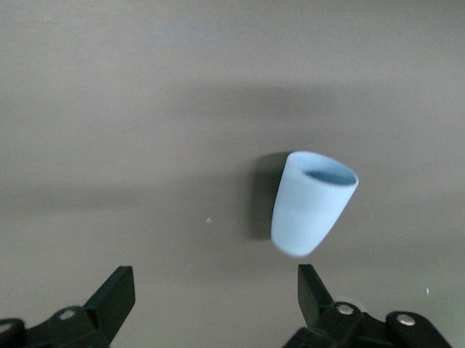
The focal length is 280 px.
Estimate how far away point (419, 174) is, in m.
0.37
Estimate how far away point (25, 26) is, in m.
0.25
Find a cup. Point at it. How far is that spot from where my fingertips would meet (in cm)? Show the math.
Where the fingertips would meet: pixel (217, 283), depth ≈ 16.4 cm
Cup: pixel (318, 185), depth ≈ 28.3 cm
Forward = object depth - fingertip depth = 28.3 - 16.4 = 11.9 cm
Right of the fingertips ≈ 9.5 cm
Down from the fingertips ≈ -5.4 cm
Total distance = √(forward² + right² + down²) = √(11.9² + 9.5² + (-5.4)²) = 16.2 cm
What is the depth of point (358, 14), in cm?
28.3
